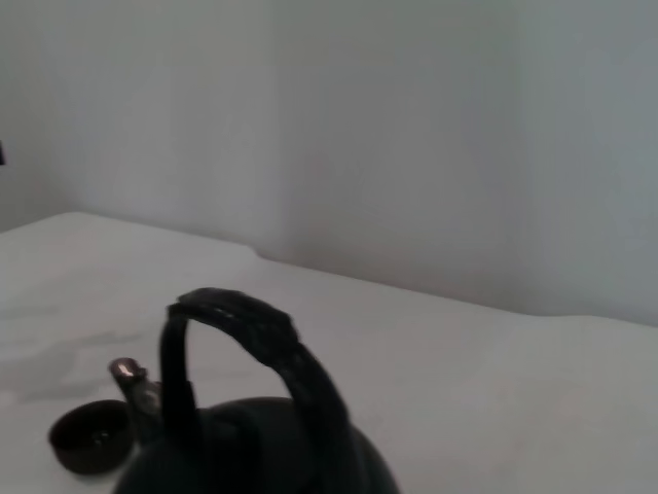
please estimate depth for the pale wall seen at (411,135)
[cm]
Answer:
60.0 centimetres
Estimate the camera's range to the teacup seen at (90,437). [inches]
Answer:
16.2 inches
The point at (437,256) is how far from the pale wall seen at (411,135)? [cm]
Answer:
12.5 centimetres
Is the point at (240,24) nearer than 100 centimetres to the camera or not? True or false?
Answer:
true
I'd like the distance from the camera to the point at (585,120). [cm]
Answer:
49.3 centimetres
